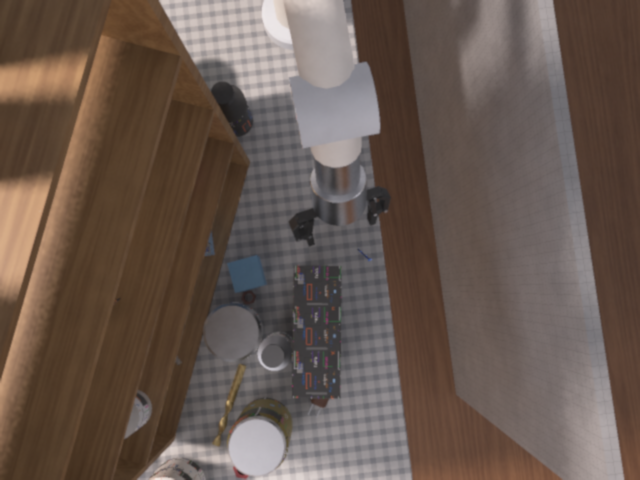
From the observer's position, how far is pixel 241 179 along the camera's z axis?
1.05 metres

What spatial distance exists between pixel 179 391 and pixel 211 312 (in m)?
0.13

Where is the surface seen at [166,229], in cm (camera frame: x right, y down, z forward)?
(-15.5, -1.1, 71.0)

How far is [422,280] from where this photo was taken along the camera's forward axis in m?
1.97

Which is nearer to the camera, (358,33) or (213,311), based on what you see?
(213,311)

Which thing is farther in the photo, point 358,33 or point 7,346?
point 358,33

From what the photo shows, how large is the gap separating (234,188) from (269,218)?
0.226 ft

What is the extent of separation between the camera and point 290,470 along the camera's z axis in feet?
3.39

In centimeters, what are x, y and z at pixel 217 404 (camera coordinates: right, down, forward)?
(-15.2, 24.4, 104.0)

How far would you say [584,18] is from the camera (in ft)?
6.61

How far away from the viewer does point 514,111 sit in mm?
1099

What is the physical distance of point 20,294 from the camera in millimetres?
372

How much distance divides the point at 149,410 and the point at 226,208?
0.33 metres

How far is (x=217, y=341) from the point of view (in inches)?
39.81

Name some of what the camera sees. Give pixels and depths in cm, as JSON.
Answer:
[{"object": "box", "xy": [316, 332], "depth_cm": 82.6}]

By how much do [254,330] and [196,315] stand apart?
0.09 metres

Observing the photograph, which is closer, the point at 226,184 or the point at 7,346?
the point at 7,346

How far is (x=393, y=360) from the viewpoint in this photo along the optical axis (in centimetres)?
104.3
